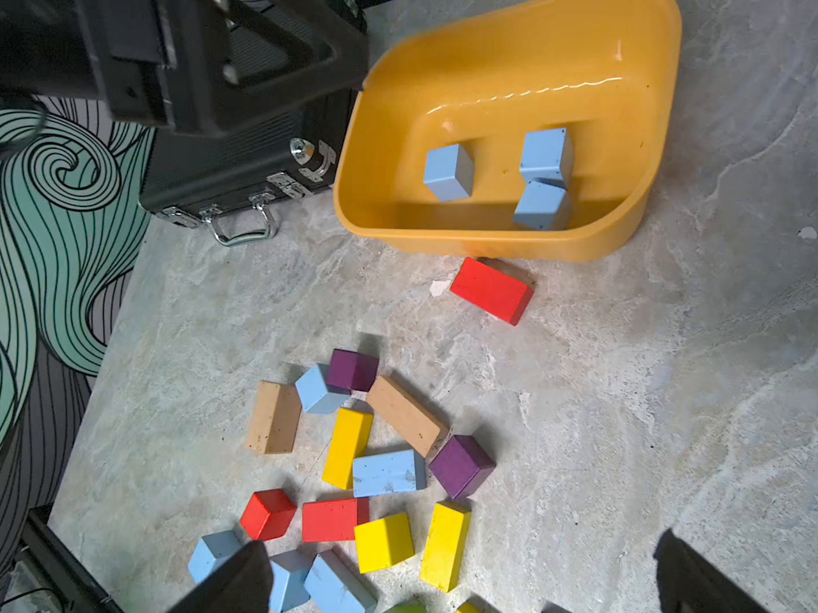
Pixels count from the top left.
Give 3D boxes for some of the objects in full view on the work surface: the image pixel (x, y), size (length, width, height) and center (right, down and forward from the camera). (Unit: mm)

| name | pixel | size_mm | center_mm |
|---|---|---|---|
| purple wooden cube | [461, 466] | [32, 30, 29] | [40, 106, 262] |
| yellow wooden block | [385, 542] | [31, 30, 29] | [-17, 164, 278] |
| purple wooden cube | [347, 370] | [28, 28, 29] | [-46, 55, 339] |

